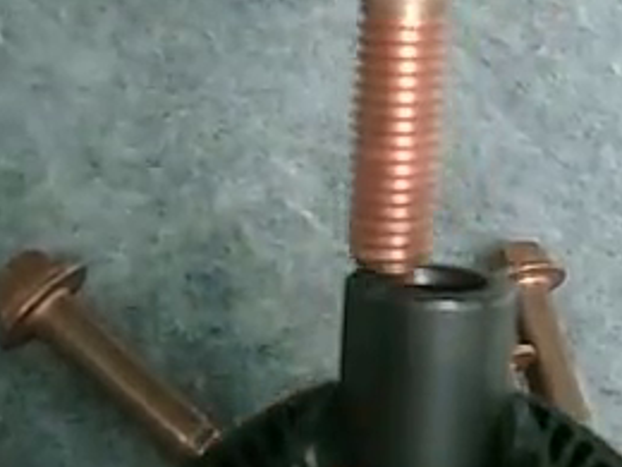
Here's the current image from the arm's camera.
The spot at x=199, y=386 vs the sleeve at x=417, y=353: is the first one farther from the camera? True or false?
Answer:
True
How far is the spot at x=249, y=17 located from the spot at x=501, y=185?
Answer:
approx 0.076 metres
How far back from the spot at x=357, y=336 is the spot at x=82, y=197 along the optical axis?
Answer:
by 0.107 metres
